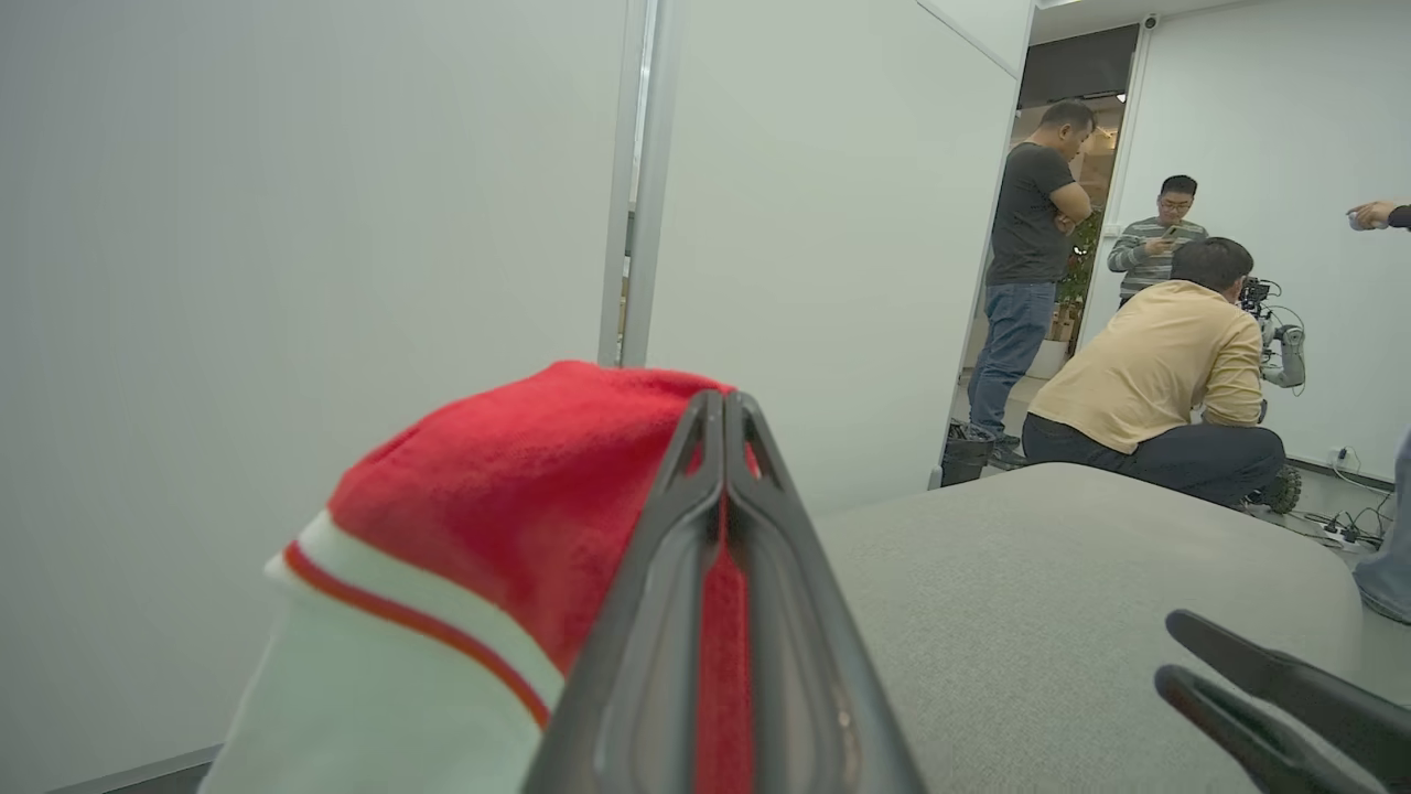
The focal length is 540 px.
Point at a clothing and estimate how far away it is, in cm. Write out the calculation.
Position in the image: (1169, 360)
Edge pixels: (1128, 301), (1160, 435)
Size in pixels = sqrt((1160 - 1128)^2 + (435 - 301)^2) = 138 px
Actual size: about 44.2 cm
Distance from the camera = focal length * actual size / size in pixels = 540 * 44.2 / 138 = 173.0 cm
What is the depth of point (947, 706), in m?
0.417
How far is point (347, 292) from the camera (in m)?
0.571
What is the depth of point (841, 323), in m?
1.098
